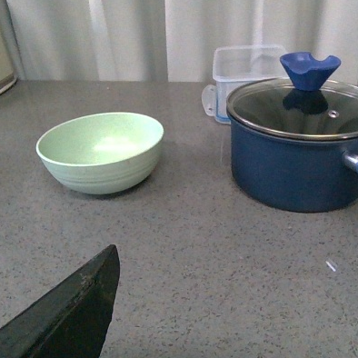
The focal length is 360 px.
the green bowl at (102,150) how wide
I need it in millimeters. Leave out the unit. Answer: 116
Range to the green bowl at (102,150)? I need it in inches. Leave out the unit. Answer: 17.7
